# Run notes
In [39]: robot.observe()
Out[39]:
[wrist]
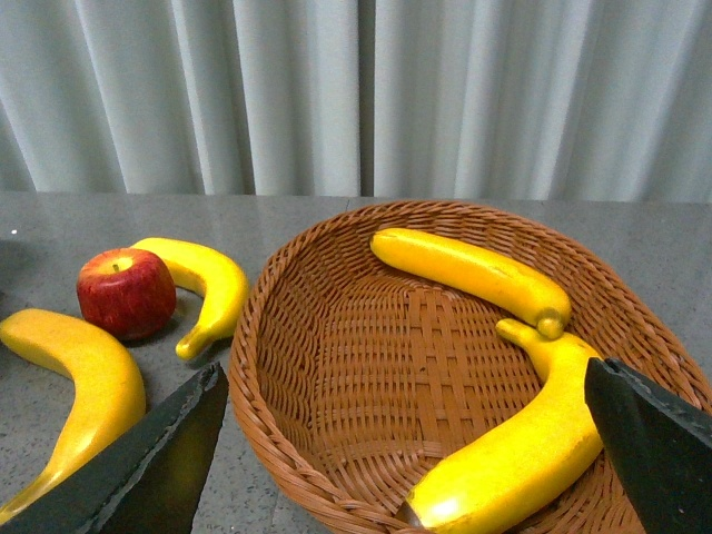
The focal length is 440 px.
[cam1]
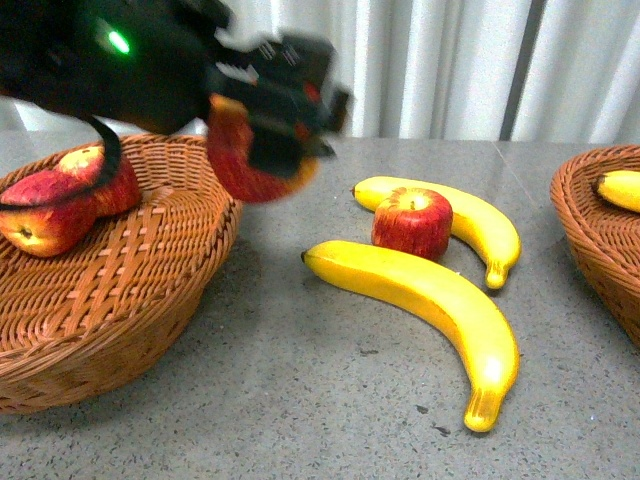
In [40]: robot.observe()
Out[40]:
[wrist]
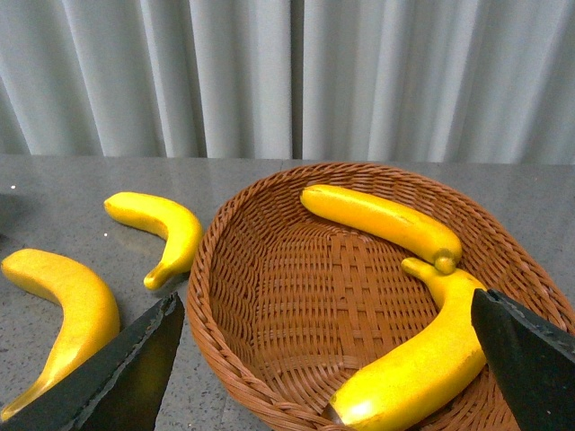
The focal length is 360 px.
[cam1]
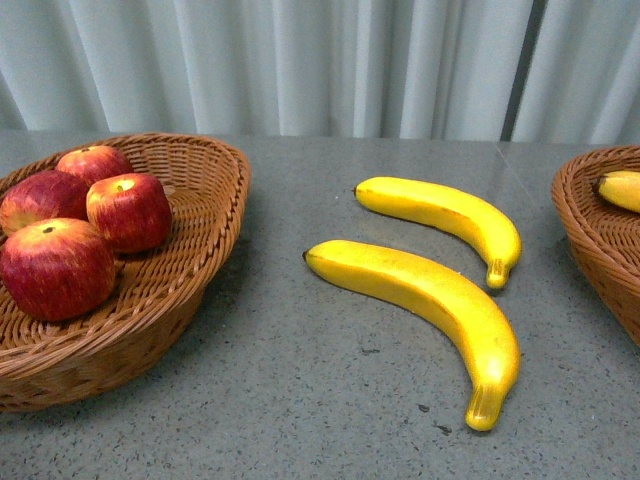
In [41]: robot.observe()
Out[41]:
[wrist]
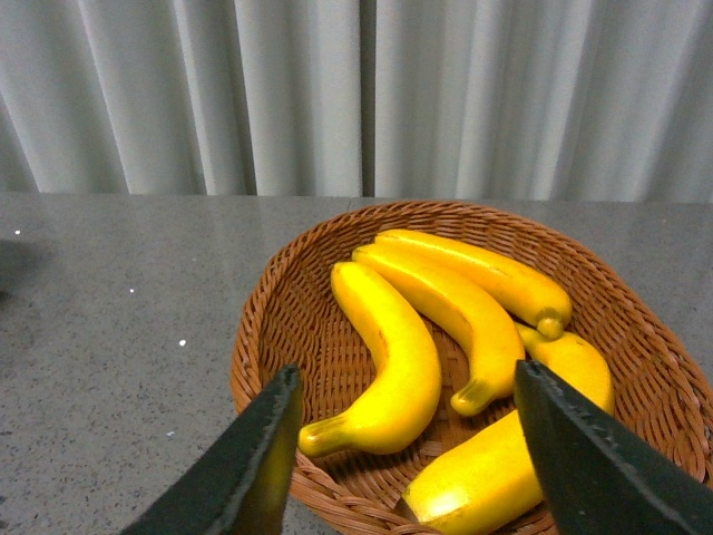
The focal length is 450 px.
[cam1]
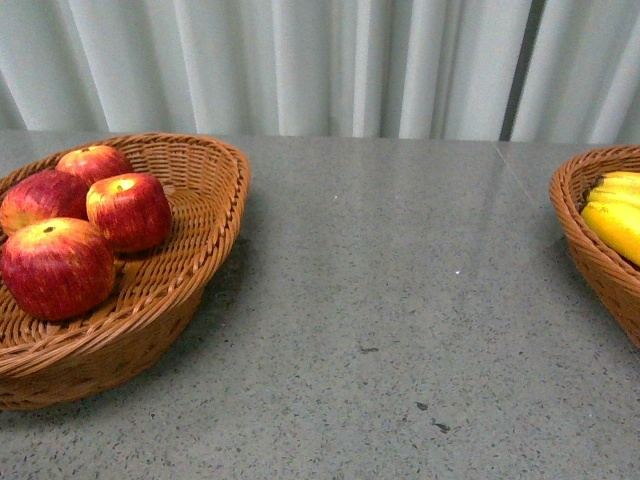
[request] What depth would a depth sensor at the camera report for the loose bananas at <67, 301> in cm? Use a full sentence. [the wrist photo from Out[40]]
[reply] The distance between the lens and the loose bananas at <67, 301> is 28.5 cm.
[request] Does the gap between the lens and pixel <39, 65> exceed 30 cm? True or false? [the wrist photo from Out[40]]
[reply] true
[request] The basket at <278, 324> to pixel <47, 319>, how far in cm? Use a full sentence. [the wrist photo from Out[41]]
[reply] Between the basket at <278, 324> and pixel <47, 319>, the distance is 23.6 cm.
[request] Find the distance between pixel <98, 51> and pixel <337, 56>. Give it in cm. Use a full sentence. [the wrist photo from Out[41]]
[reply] Between pixel <98, 51> and pixel <337, 56>, the distance is 31.1 cm.
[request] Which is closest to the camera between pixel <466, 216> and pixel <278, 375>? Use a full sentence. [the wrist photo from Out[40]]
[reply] In the comparison between pixel <466, 216> and pixel <278, 375>, the closer to the camera is pixel <278, 375>.
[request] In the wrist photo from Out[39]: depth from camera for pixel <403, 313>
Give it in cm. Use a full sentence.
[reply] Looking through the camera, pixel <403, 313> is about 37.5 cm away.
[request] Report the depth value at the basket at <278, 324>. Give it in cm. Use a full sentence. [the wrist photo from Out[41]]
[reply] The distance from the camera to the basket at <278, 324> is 30.7 cm.
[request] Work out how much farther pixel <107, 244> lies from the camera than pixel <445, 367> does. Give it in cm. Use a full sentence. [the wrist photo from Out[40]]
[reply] Subtracting the depth of pixel <445, 367> from that of pixel <107, 244> gives 19.6 cm.
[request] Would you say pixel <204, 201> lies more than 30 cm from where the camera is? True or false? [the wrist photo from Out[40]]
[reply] true
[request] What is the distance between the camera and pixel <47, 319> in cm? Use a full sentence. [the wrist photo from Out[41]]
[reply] From where the picture was taken, pixel <47, 319> is about 39.1 cm away.
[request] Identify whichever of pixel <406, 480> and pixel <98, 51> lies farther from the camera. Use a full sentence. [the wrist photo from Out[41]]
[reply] For pixel <406, 480> versus pixel <98, 51>, the deeper object is pixel <98, 51>.
